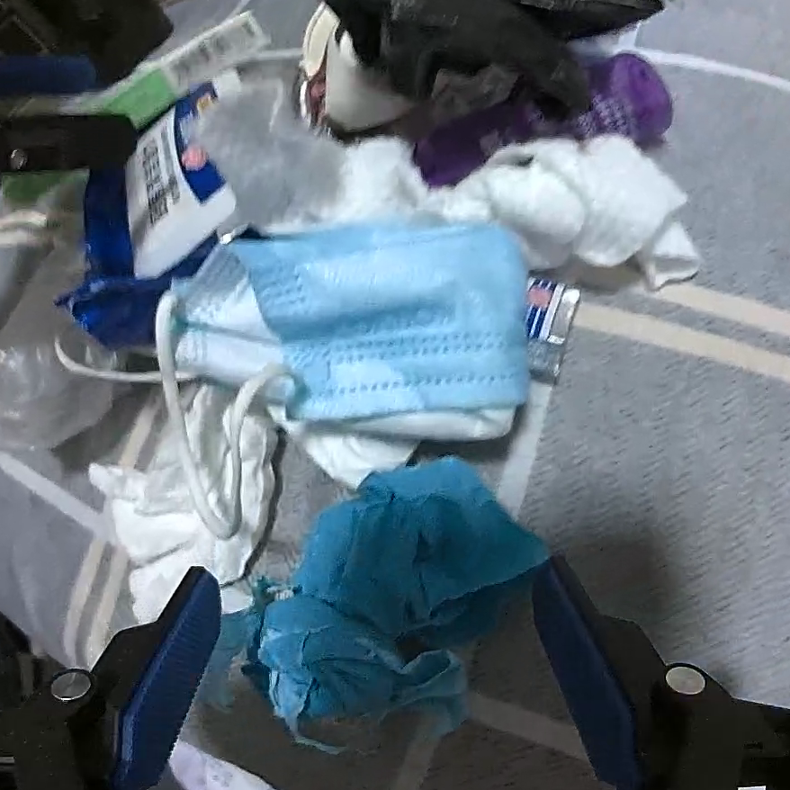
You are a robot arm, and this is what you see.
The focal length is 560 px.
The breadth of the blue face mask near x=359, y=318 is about 4 cm.
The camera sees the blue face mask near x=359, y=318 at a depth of 12 cm.
